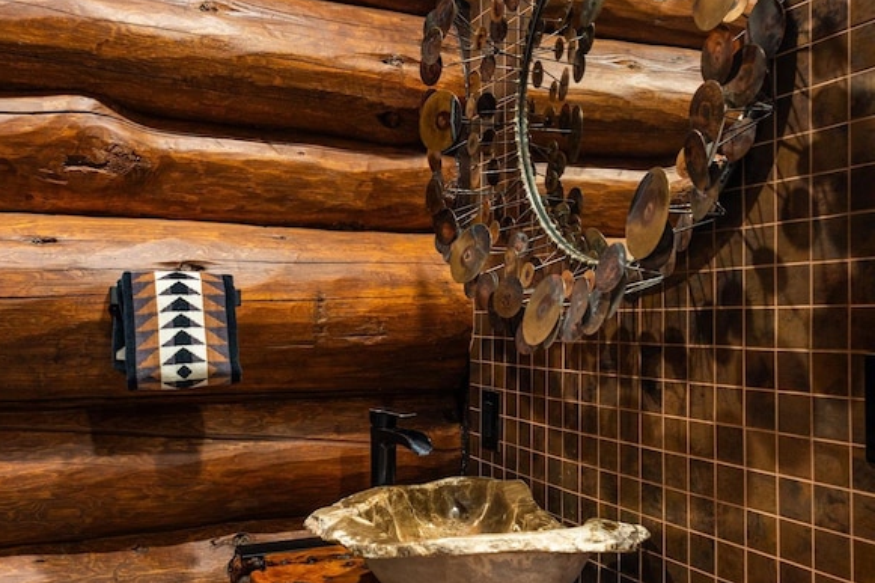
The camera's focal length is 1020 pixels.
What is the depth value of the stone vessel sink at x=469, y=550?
52.4 inches.
